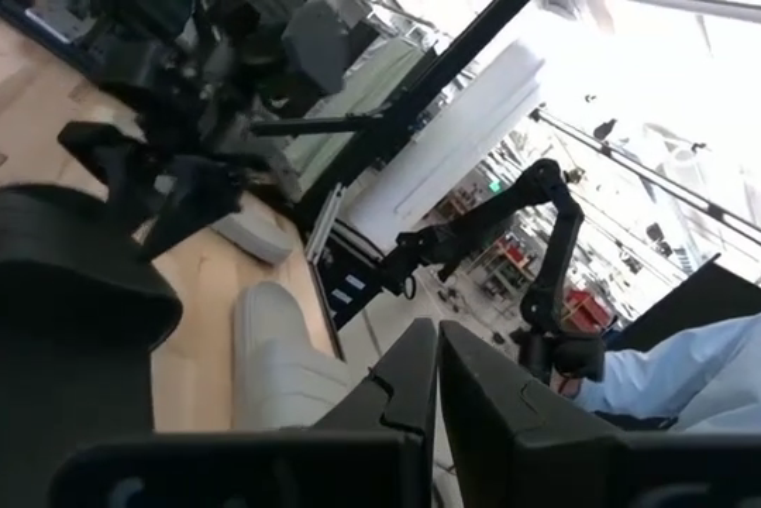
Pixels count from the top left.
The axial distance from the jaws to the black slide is 0.138 m.
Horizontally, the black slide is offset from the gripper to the left.
